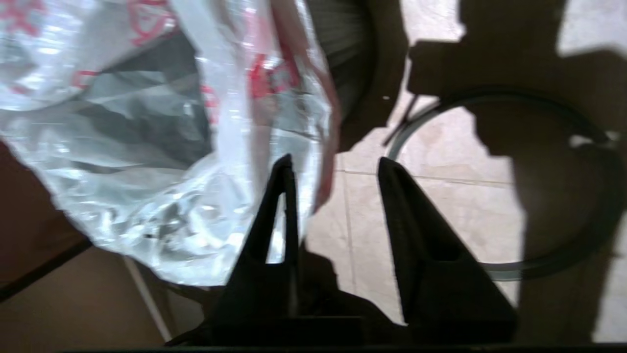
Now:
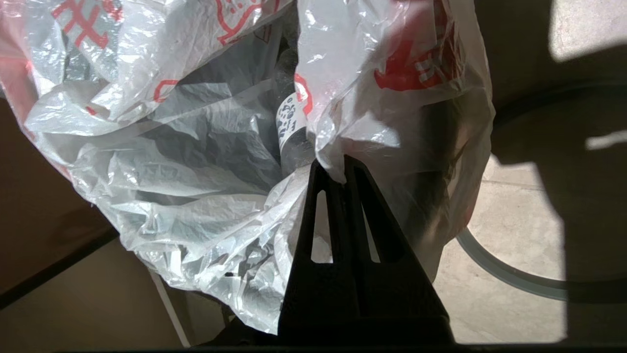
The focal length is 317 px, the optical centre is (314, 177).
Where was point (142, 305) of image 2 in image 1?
[126, 306]
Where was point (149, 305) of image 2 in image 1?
[133, 306]
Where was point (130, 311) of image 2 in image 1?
[114, 312]
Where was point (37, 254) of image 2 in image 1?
[20, 258]
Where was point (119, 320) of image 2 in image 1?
[103, 320]
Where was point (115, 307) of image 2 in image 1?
[99, 308]
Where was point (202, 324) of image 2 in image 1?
[183, 319]
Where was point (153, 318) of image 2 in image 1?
[136, 318]
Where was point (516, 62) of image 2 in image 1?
[428, 72]
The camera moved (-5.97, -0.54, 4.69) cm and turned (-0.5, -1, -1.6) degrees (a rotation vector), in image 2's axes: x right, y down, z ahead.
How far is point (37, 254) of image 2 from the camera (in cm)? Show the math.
Match in image 1: (20, 258)
Lens distortion: small
Without the rotation = (20, 258) rotated by (0.5, 1, 1.6) degrees = (29, 246)
Shift in x = 29 - 37 = -8 px, too small to triangulate
Estimated depth ≈ 59.5 cm
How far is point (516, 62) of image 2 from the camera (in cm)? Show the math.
Match in image 1: (428, 72)
Lens distortion: small
Without the rotation = (428, 72) rotated by (0.5, 1, 1.6) degrees = (438, 72)
Shift in x = 438 - 516 = -78 px
Pixels from centre = 438 - 314 = 124 px
Depth = (focal length · move right - pixels from centre · move ahead) / shift = (317 · (-5.97) - 124 · 4.69) / (-78) = (-1892.49 - 581.56) / (-78) = -2474.05 / (-78) = 31.7 cm
